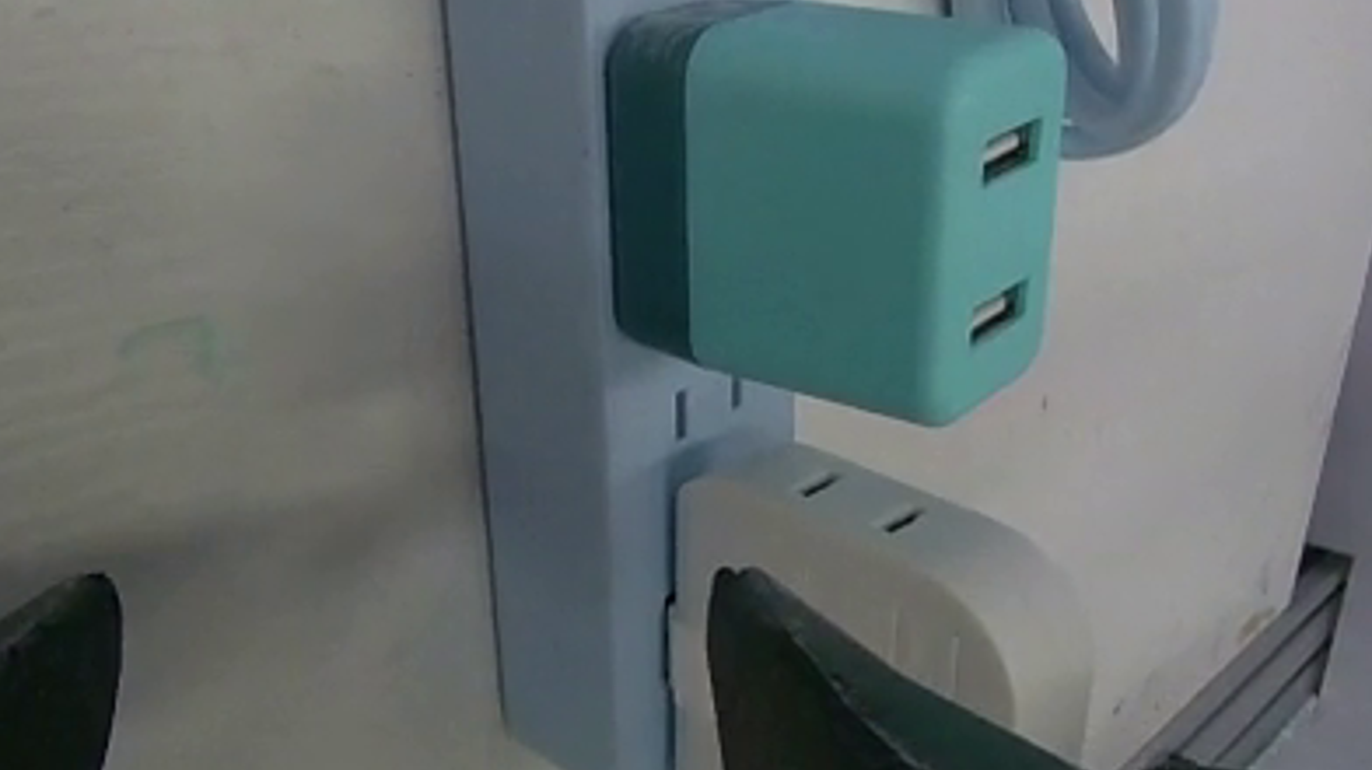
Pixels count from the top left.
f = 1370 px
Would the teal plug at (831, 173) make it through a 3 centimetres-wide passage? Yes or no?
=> no
